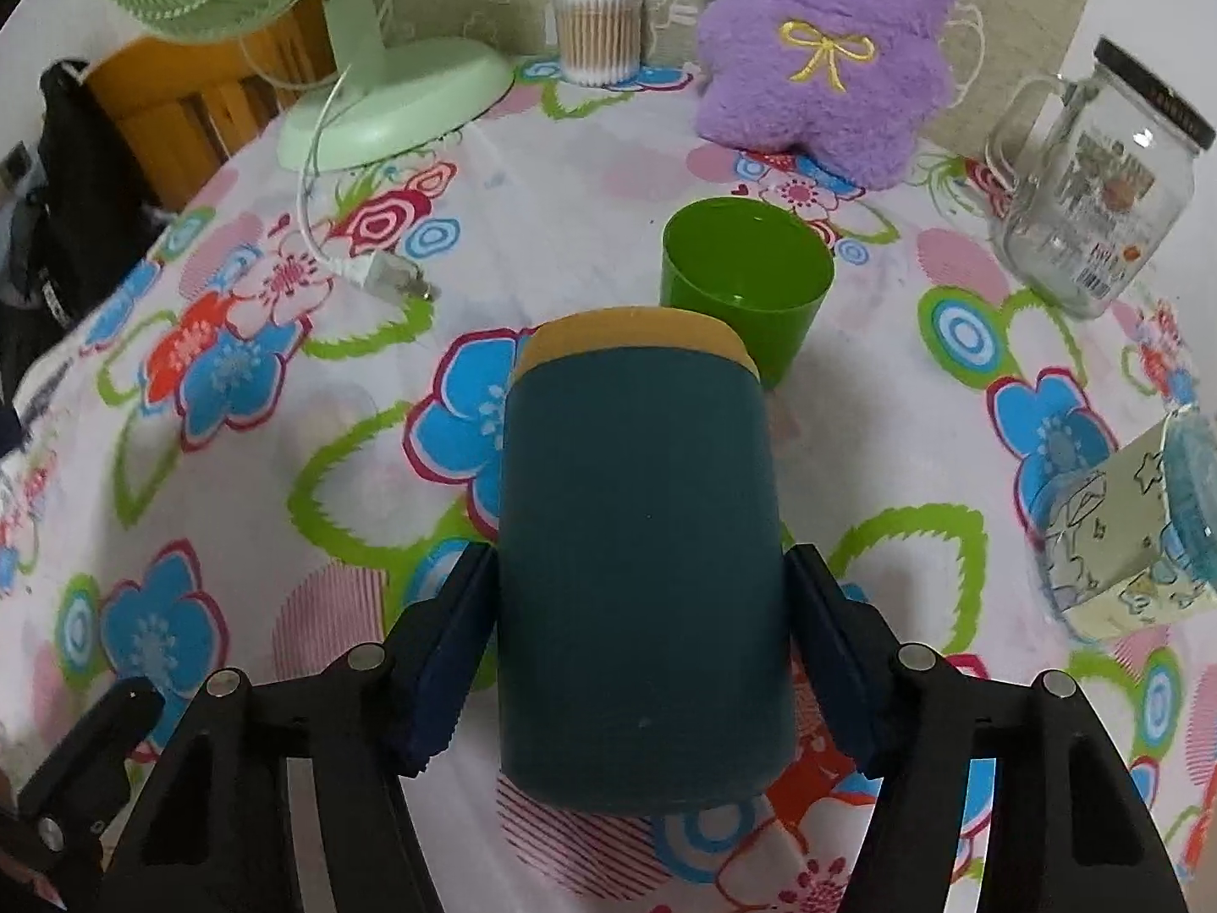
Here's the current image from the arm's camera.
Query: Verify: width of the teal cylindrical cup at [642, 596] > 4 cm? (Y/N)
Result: Y
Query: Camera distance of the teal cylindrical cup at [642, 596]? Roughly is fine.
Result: 9 cm
